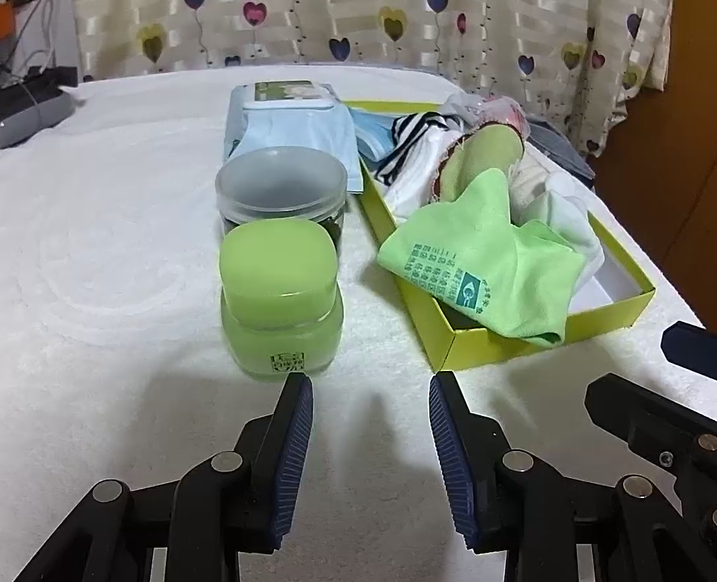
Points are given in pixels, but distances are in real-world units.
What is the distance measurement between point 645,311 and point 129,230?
36.9cm

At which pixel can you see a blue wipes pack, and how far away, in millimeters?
[294,120], 247 millimeters

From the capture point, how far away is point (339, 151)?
25.6 centimetres

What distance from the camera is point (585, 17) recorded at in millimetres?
713

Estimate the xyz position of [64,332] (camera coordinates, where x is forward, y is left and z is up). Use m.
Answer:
(0.185, 0.165, -0.025)

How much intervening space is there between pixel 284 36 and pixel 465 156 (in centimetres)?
65.2

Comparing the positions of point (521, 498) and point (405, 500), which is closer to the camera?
point (521, 498)

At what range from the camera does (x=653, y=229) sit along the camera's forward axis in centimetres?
85.2

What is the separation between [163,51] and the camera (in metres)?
0.58

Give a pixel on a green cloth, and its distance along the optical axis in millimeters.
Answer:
[485,259], 186 millimeters

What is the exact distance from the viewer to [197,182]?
298 millimetres

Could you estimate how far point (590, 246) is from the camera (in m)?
0.20

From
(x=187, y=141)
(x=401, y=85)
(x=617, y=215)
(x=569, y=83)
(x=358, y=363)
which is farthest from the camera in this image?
(x=617, y=215)

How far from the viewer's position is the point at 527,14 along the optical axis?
70.6 cm

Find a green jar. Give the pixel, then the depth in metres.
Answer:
(280,292), 0.147 metres

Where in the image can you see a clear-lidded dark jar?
(282,186)

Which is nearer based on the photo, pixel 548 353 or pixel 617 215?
pixel 548 353

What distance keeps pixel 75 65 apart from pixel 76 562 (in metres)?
0.78

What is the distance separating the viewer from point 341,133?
0.850 feet

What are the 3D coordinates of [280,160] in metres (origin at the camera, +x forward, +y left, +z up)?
(0.216, 0.044, 0.072)

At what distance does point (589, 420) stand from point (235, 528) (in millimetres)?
182

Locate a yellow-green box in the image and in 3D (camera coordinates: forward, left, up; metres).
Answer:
(508, 348), at (0.193, -0.075, -0.029)
